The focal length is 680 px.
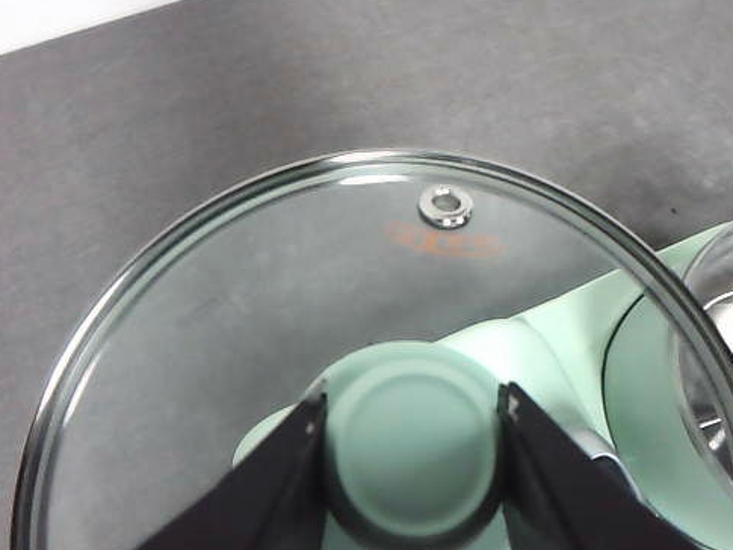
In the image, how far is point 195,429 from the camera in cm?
40.7

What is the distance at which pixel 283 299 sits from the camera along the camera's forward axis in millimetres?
432

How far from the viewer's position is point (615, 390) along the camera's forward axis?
1.134 ft

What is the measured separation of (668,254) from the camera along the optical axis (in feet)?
1.179

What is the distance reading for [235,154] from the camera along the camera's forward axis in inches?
18.20

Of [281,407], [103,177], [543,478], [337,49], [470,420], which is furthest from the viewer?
[337,49]

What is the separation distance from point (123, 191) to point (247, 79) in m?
0.114

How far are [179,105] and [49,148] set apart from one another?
0.086 meters

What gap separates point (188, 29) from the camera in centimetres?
49.4

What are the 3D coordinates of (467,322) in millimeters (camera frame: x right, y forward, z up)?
(61, 412, -29)

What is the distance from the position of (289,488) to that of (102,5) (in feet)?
1.553

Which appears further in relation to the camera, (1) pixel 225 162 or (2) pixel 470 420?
(1) pixel 225 162

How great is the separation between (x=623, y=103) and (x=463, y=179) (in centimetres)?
36.6

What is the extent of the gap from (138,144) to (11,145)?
7.9cm

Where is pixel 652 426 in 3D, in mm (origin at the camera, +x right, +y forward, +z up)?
(129, 306, -69)

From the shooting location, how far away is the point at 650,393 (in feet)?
1.012

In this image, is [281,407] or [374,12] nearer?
[281,407]

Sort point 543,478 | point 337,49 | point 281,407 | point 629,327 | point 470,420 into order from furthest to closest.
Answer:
point 337,49
point 281,407
point 629,327
point 470,420
point 543,478

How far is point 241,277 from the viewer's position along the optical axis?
0.437m

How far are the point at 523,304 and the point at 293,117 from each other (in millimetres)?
202

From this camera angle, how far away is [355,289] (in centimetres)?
42.9

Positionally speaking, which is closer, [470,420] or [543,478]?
[543,478]

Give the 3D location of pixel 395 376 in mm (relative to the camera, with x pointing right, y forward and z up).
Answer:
(5, 111, -16)
